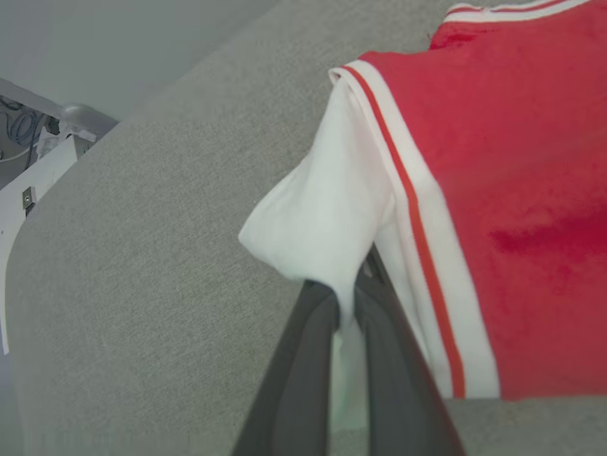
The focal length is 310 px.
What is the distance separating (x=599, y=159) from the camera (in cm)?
11.1

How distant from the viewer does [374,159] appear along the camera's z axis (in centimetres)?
12.7

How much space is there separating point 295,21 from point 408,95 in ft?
0.420

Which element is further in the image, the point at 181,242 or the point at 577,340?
the point at 181,242

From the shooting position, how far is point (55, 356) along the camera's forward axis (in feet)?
0.801

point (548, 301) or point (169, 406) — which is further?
point (169, 406)

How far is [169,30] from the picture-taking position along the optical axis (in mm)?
425

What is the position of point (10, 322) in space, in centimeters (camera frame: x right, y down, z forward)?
(-25.7, 8.3, 28.6)

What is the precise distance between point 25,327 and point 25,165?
0.928 metres

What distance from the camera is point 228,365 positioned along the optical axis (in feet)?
0.590

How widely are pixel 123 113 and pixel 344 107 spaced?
21.13 inches

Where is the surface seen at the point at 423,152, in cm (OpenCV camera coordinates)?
(5.3, -3.3, 13.1)

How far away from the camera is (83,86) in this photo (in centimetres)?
46.8

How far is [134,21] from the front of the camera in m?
0.401

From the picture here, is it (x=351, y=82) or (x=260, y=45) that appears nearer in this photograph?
(x=351, y=82)

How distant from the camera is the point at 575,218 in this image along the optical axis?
0.113 meters

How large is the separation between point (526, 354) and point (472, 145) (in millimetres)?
88
